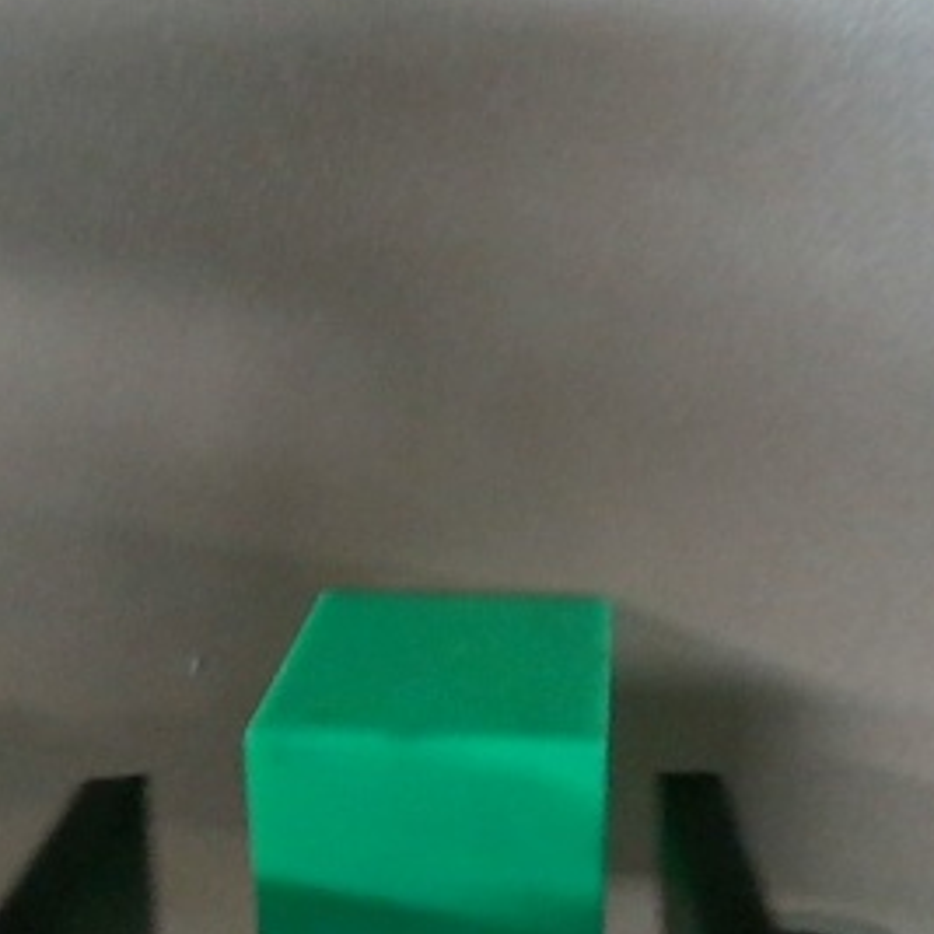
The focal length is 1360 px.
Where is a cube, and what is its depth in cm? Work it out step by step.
Position in the image: (435, 816)
Edges: (244, 816), (608, 827)
Size in the image = √((608 − 244)² + (827 − 816)²) = 364 px
Physical size ≈ 3.4 cm
Depth = focal length × physical size ÷ size in the image = 1360 × 3.4 ÷ 364 = 12.7 cm
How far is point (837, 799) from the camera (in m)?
0.152
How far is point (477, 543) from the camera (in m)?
0.149
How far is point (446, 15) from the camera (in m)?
0.136
